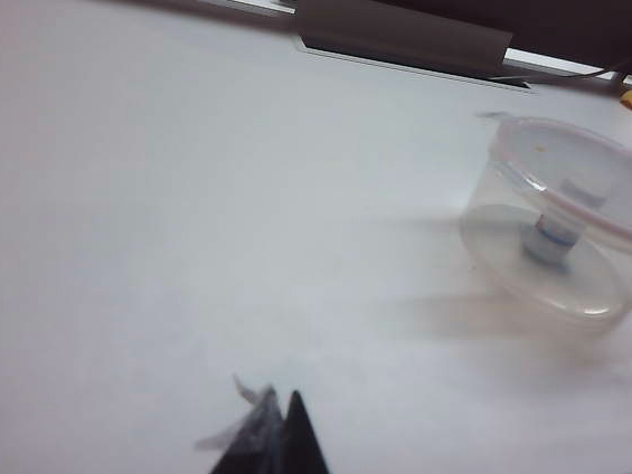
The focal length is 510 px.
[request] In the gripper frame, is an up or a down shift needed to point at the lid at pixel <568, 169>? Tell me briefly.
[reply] It's down in the gripper's frame.
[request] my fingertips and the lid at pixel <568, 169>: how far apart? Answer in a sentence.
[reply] The gap from the gripper tips to the lid at pixel <568, 169> is around 37.4 centimetres.
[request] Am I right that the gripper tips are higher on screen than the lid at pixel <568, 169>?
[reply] No.
